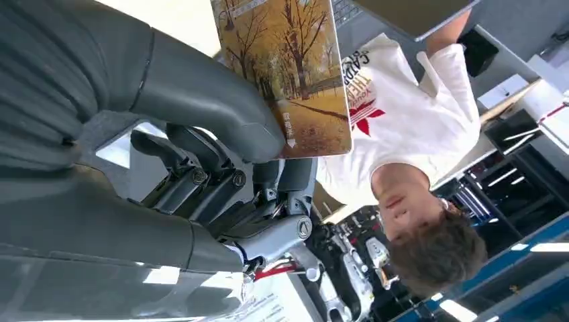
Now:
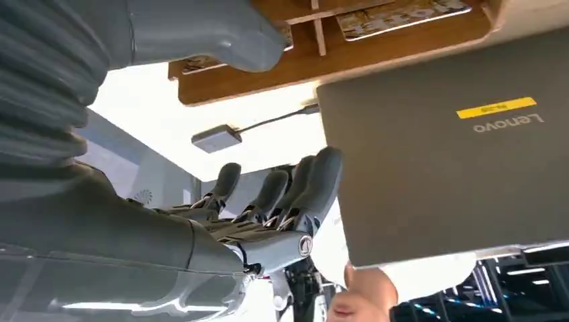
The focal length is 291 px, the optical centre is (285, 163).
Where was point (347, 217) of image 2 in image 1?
[392, 20]
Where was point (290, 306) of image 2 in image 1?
[324, 273]
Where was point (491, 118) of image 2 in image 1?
out of view
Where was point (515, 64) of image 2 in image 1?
out of view
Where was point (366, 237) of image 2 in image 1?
[417, 21]
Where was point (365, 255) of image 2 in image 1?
[424, 30]
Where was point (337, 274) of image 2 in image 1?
[363, 193]
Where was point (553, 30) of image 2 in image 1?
out of view
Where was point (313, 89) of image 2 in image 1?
out of view
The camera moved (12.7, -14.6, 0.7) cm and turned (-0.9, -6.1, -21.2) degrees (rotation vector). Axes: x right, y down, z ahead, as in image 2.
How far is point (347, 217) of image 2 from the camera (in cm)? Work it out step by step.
Same point in image 1: (392, 20)
Lens distortion: small
With the camera's turn undone = (392, 20) rotated by (0.9, 6.1, 21.2) degrees = (478, 64)
Disparity in y = 64 - 217 = -153 px
Pixels from centre = 64 - 163 = -99 px
Depth = (focal length · move down - pixels from centre · move ahead) / disparity = (291 · (-14.6) - (-99) · 0.7) / (-153) = (-4248.6 - (-69.3)) / (-153) = -4179.3 / (-153) = 27.3 cm
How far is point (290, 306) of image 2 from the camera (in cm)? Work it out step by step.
Same point in image 1: (324, 273)
Lens distortion: small
With the camera's turn undone = (324, 273) rotated by (0.9, 6.1, 21.2) degrees = (313, 282)
Disparity in y = 282 - 306 = -24 px
Pixels from centre = 282 - 163 = 119 px
Depth = (focal length · move down - pixels from centre · move ahead) / disparity = (291 · (-14.6) - 119 · 0.7) / (-24) = (-4248.6 - 83.3) / (-24) = -4331.9 / (-24) = 180.5 cm
